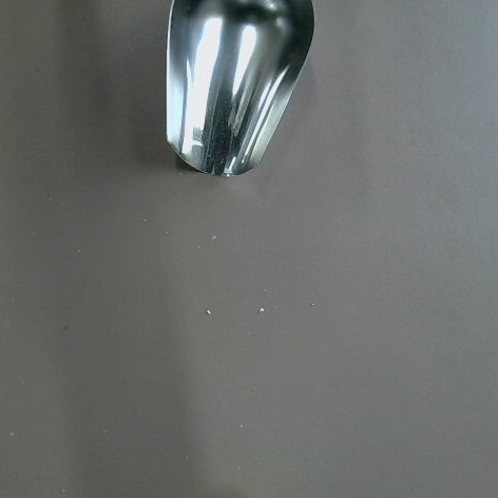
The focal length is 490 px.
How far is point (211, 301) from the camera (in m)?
0.361
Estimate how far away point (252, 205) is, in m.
0.361
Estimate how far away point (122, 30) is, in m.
0.362
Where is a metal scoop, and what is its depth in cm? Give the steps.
Location: (238, 44)
Endpoints: (167, 83), (294, 83)
Size in pixels = 294 - 167 = 127 px
True size ≈ 8.9 cm
Distance = focal length × true size / size in pixels = 490 × 8.9 / 127 = 34.3 cm
